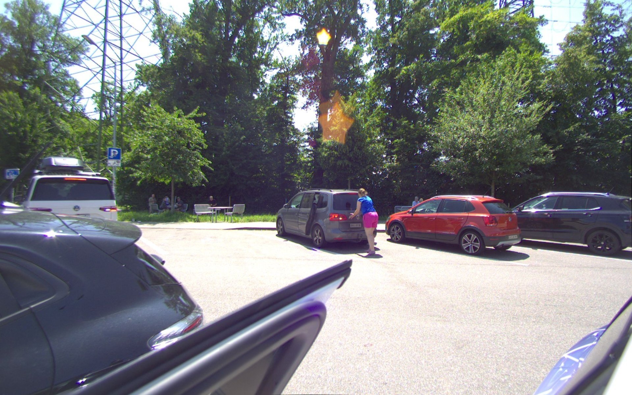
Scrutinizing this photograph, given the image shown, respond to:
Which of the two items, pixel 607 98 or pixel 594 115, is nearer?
pixel 594 115

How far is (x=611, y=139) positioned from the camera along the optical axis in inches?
788

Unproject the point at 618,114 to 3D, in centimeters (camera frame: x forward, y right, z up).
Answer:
(1942, 1827, 452)

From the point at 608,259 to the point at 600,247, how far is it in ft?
3.38

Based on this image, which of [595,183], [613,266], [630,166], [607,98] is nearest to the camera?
[613,266]

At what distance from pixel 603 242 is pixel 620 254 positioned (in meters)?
0.43

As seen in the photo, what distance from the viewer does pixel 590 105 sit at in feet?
67.6

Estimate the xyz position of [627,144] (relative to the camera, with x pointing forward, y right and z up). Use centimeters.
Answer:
(2011, 1941, 291)

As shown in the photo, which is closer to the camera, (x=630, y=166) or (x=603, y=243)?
(x=603, y=243)

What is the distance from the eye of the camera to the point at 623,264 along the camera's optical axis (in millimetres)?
7020

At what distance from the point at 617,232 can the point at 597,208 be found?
696 millimetres

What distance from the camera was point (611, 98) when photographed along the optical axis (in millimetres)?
22507

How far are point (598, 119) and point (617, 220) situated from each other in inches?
646

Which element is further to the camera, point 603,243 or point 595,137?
point 595,137

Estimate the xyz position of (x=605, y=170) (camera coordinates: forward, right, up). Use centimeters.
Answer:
(1948, 1750, 137)

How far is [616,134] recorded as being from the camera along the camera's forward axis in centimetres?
1946

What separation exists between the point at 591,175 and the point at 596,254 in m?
16.3

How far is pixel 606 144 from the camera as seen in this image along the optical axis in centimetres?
1831

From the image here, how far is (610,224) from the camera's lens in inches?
326

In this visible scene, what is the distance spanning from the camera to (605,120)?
20.3 meters

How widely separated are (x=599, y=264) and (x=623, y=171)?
17638 millimetres

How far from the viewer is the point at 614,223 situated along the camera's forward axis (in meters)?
8.24

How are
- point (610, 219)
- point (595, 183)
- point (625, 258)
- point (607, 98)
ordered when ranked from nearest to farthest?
1. point (625, 258)
2. point (610, 219)
3. point (595, 183)
4. point (607, 98)
